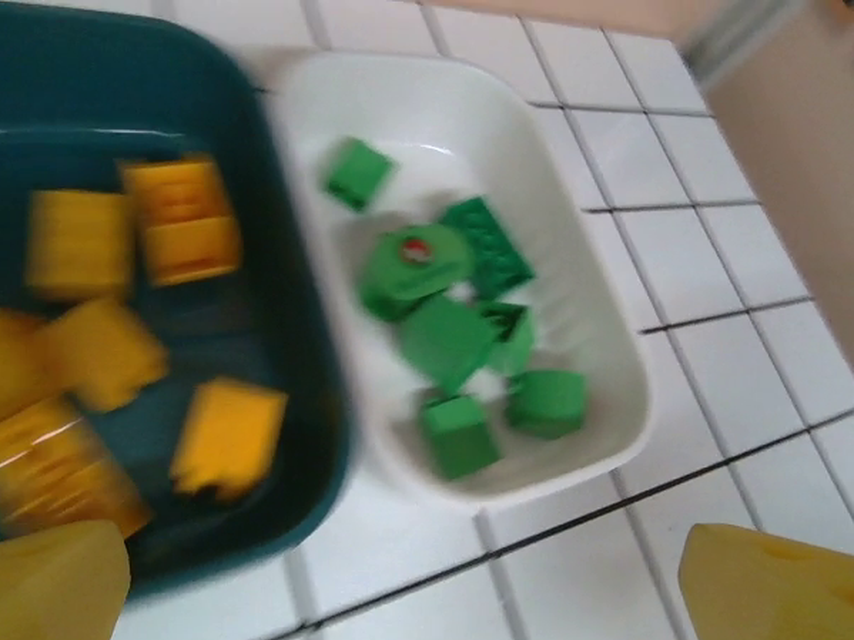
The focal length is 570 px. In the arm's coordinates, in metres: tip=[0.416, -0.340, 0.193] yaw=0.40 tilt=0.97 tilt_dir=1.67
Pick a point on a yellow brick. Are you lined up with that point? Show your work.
Yellow brick: at (104, 355)
Spot straight below the gripper: (239, 590)
Error right in the image: about -0.070 m
Error up in the image: about 0.091 m
Image right, in the arm's axes = (cos(yaw), sin(yaw)) = (cos(0.40), sin(0.40)) = (0.921, 0.389)
Image up, in the arm's axes = (-sin(yaw), cos(yaw)) = (-0.389, 0.921)
Move = error right * image right + error up * image up = -0.070 * (0.921, 0.389) + 0.091 * (-0.389, 0.921) = (-0.100, 0.057) m
New position = tip + move = (0.416, -0.340) + (-0.100, 0.057) = (0.316, -0.283) m
Length of the move = sqrt((-0.100)^2 + 0.057^2) = 0.115 m
Lined up (within 0.02 m)? 0.115 >= 0.02, so no
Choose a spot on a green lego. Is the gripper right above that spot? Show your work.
Green lego: at (501, 270)
Spot straight below the gripper: (239, 590)
Error right in the image: about 0.128 m
Error up in the image: about 0.178 m
Image right, in the arm's axes = (cos(yaw), sin(yaw)) = (cos(0.40), sin(0.40)) = (0.921, 0.389)
Image up, in the arm's axes = (-sin(yaw), cos(yaw)) = (-0.389, 0.921)
Move = error right * image right + error up * image up = 0.128 * (0.921, 0.389) + 0.178 * (-0.389, 0.921) = (0.049, 0.214) m
New position = tip + move = (0.416, -0.340) + (0.049, 0.214) = (0.465, -0.126) m
Length of the move = sqrt(0.049^2 + 0.214^2) = 0.220 m
Lined up (within 0.02 m)? 0.220 >= 0.02, so no
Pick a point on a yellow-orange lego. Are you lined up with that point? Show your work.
Yellow-orange lego: at (79, 253)
Spot straight below the gripper: (239, 590)
Error right in the image: about -0.089 m
Error up in the image: about 0.134 m
Image right, in the arm's axes = (cos(yaw), sin(yaw)) = (cos(0.40), sin(0.40)) = (0.921, 0.389)
Image up, in the arm's axes = (-sin(yaw), cos(yaw)) = (-0.389, 0.921)
Move = error right * image right + error up * image up = -0.089 * (0.921, 0.389) + 0.134 * (-0.389, 0.921) = (-0.134, 0.089) m
New position = tip + move = (0.416, -0.340) + (-0.134, 0.089) = (0.282, -0.251) m
Length of the move = sqrt((-0.134)^2 + 0.089^2) = 0.161 m
Lined up (within 0.02 m)? 0.161 >= 0.02, so no
